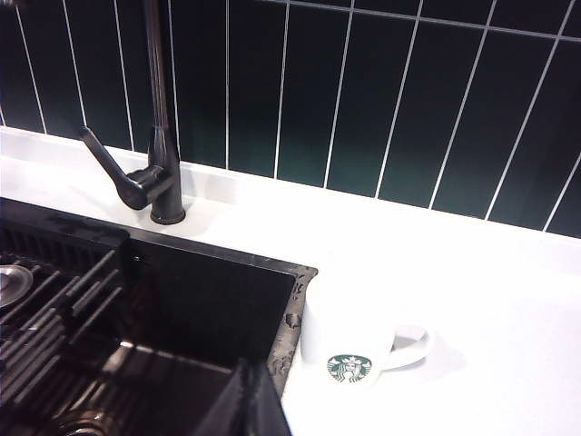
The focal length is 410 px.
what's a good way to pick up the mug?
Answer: grip it by the handle
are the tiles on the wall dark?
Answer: yes, the wall tiles are dark with light lines between them.
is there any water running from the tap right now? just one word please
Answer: no
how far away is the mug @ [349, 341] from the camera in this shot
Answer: 344 mm
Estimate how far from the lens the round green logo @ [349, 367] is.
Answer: 362 mm
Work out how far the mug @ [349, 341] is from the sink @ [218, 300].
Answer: 273 mm
